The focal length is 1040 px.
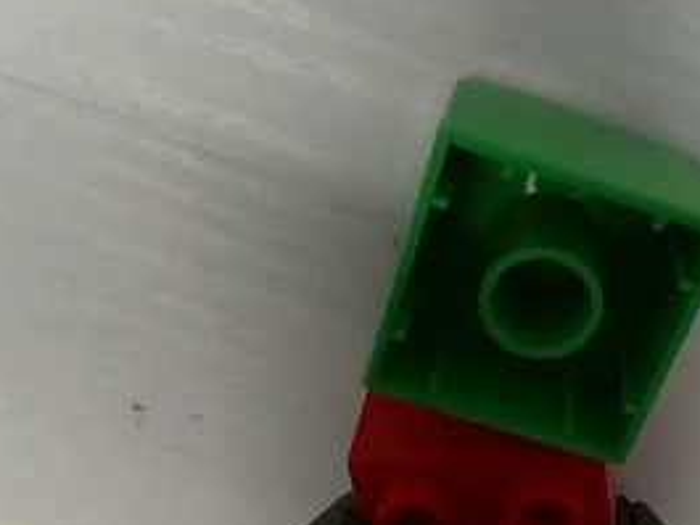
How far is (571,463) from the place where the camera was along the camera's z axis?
125 millimetres

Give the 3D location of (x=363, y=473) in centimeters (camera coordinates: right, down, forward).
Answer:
(0.2, 2.6, 12.9)

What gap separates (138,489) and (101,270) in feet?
0.117

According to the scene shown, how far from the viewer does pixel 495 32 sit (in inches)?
4.75

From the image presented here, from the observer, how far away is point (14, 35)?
0.132 meters

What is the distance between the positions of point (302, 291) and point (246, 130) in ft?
0.071

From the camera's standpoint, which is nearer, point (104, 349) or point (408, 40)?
point (408, 40)

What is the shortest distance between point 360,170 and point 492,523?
0.047 metres

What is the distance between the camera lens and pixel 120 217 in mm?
140

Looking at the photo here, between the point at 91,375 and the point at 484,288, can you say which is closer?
the point at 484,288

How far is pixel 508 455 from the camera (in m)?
0.125

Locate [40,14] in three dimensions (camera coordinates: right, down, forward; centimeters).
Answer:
(-3.4, -2.8, 13.0)

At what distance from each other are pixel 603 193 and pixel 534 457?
3.8cm

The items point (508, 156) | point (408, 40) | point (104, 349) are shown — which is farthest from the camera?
point (104, 349)

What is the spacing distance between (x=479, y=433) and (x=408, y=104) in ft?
0.134

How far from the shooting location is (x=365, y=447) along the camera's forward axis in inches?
5.11

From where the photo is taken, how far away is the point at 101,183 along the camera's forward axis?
0.453 ft

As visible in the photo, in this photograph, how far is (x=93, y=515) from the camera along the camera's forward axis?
0.531 ft

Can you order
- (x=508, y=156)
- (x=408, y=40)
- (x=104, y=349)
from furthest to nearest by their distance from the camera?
(x=104, y=349) > (x=408, y=40) > (x=508, y=156)

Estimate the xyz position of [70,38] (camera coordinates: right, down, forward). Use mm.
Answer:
(-31, -25, 131)

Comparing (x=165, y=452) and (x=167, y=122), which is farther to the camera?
(x=165, y=452)

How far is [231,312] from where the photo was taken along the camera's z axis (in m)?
0.142

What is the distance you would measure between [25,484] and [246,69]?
0.242 feet
